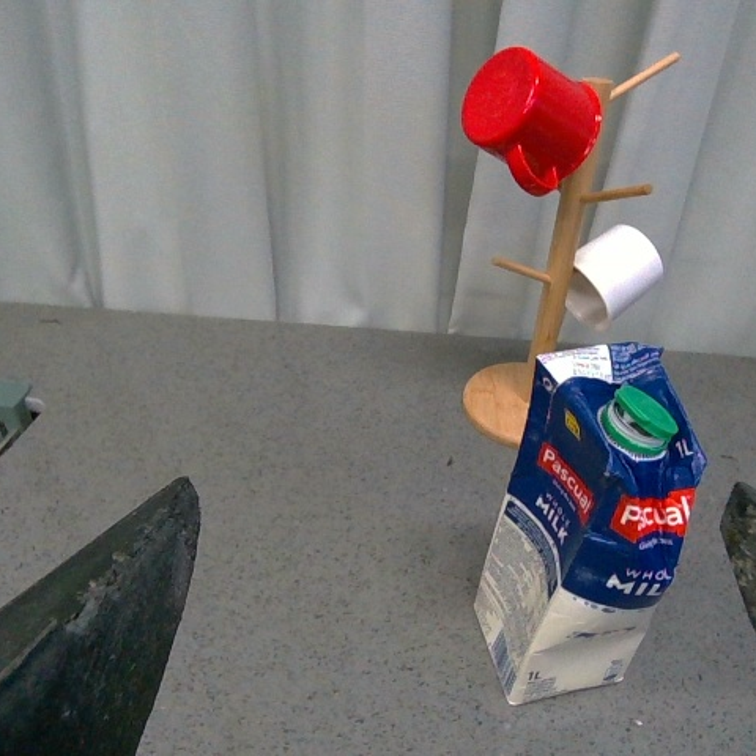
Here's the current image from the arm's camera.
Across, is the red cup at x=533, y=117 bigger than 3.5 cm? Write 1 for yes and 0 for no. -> 1
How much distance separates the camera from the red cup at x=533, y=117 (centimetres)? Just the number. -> 39.5
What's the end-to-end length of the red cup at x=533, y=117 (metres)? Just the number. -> 0.092
